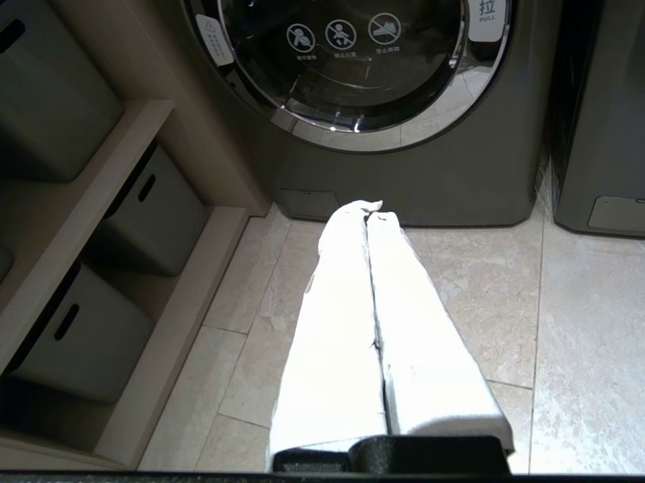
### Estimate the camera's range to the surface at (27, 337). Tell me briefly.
The surface at (27, 337) sits 32.9 in from the camera.

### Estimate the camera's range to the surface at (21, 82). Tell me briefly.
The surface at (21, 82) sits 32.2 in from the camera.

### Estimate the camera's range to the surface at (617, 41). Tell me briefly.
The surface at (617, 41) sits 26.1 in from the camera.

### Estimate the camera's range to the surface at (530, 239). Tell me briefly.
The surface at (530, 239) sits 43.1 in from the camera.

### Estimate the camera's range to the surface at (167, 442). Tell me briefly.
The surface at (167, 442) sits 41.6 in from the camera.

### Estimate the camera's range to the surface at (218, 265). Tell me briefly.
The surface at (218, 265) sits 50.6 in from the camera.

